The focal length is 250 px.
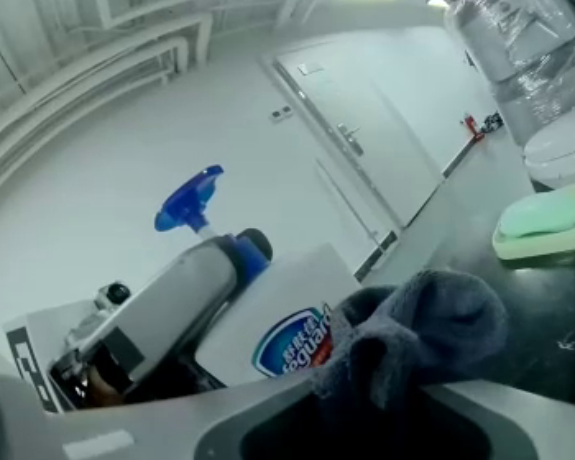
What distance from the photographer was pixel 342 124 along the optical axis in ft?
7.066

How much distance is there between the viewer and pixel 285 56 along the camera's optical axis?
2159 mm

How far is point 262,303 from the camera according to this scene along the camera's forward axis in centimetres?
10.4

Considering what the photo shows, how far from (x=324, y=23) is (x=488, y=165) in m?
2.429

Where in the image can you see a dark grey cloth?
[403, 324]

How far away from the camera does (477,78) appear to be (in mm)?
3150

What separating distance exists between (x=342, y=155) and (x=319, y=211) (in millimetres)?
577

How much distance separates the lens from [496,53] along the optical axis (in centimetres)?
65.1

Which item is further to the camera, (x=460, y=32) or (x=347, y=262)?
(x=347, y=262)

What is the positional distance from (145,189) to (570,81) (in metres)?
2.342

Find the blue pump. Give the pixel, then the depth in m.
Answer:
(189, 199), 0.119 m

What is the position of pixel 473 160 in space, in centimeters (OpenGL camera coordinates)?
(215.5, 89.4, -234.1)

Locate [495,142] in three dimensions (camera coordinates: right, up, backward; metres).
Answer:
(2.483, 1.176, -2.270)

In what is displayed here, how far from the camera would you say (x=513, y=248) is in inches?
6.46

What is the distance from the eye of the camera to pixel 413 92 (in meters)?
2.532

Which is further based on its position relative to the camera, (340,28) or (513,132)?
(340,28)

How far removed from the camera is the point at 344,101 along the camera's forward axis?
7.276 ft

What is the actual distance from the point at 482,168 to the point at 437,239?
1.157 m

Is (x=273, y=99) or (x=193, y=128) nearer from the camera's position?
(x=193, y=128)
